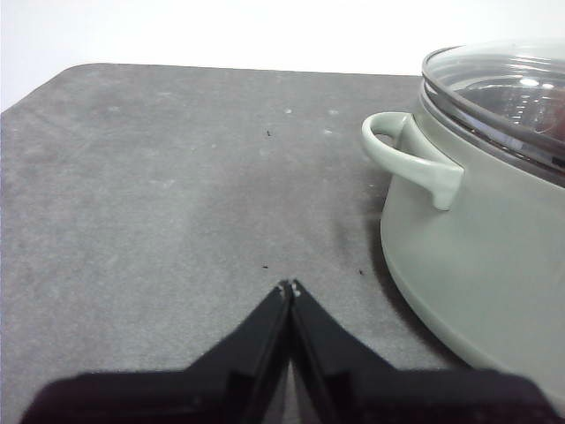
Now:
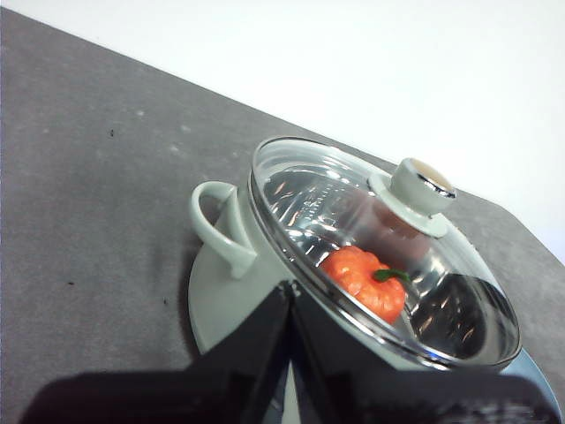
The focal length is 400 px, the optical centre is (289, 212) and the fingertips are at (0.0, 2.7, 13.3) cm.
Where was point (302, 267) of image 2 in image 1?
[542, 159]
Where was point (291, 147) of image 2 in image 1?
[465, 59]
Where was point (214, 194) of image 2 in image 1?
[387, 128]
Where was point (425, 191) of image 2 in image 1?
out of view
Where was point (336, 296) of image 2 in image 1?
out of view
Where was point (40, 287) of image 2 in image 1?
[239, 274]
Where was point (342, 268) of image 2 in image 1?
out of view
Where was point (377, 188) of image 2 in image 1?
out of view
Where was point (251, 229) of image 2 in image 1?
[445, 143]
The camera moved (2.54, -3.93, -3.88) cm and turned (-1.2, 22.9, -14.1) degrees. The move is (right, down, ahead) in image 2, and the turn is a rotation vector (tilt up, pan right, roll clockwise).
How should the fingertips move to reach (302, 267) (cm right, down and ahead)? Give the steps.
Same point in image 1: (542, 159)
Lens distortion: small
Without the rotation = (542, 159) rotated by (1.2, -22.9, 14.1) degrees = (362, 195)
Parallax in y = 195 − 267 = -72 px
Pixels from centre = 195 − 212 = -17 px
Depth = (focal length × move down − pixels from centre × move ahead) ÷ parallax = (400 × (-3.93) − (-17) × (-3.88)) ÷ (-72) = (-1572 − 65.96) ÷ (-72) = -1637.96 ÷ (-72) = 22.7 cm
Right of the camera = (x − centre x) × depth ÷ focal length = (302 − 289) × 22.7 ÷ 400 = 0.7 cm
Down from the camera = (y − centre y) × depth ÷ focal length = (267 − 212) × 22.7 ÷ 400 = 3.1 cm
From the fingertips = (right, down, depth) − fingertips = (0.7, 3.1, 22.7) − (0.0, 2.7, 13.3) = (0.7, 0.4, 9.4) cm
Between the fingers? no
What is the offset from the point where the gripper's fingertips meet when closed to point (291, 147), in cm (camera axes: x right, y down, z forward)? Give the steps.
Same point in image 1: (465, 59)
Lens distortion: small
Without the rotation = (465, 59) rotated by (1.2, -22.9, 14.1) degrees = (326, 90)
Parallax in y = 90 − 147 = -57 px
Pixels from centre = 90 − 212 = -122 px
Depth = (focal length × move down − pixels from centre × move ahead) ÷ parallax = (400 × (-3.93) − (-122) × (-3.88)) ÷ (-57) = (-1572 − 473.36) ÷ (-57) = -2045.36 ÷ (-57) = 35.9 cm
Right of the camera = (x − centre x) × depth ÷ focal length = (291 − 289) × 35.9 ÷ 400 = 0.2 cm
Down from the camera = (y − centre y) × depth ÷ focal length = (147 − 212) × 35.9 ÷ 400 = -5.8 cm
From the fingertips = (right, down, depth) − fingertips = (0.2, -5.8, 35.9) − (0.0, 2.7, 13.3) = (0.2, -8.5, 22.6) cm
Between the fingers? no
